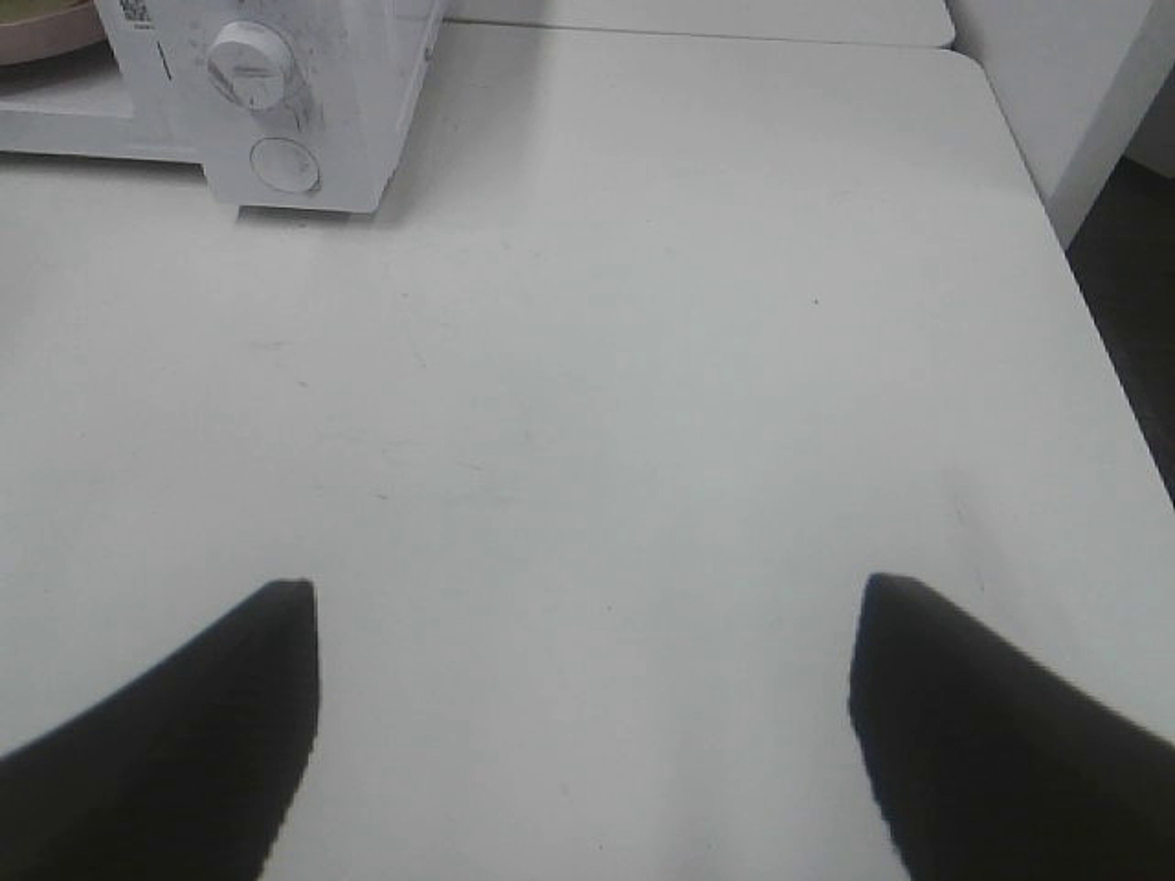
Hit the round button near (x=283, y=164) sideways toward the nearest side edge of the frame. Which way is that, left or right?
(a) left
(b) right
(a) left
Suppose I mirror this picture across its horizontal axis. Would the microwave near (x=287, y=96) then appear on the left or right?
(a) left
(b) right
(a) left
In photo terms, if a rope tied to the round button near (x=283, y=164) is pulled rightwards, does the round button near (x=283, y=164) move toward the centre or away from the centre?
(a) toward the centre
(b) away from the centre
(a) toward the centre
If this photo were flipped horizontally, which side would the microwave near (x=287, y=96) be on, right or left?
(a) right
(b) left
(a) right
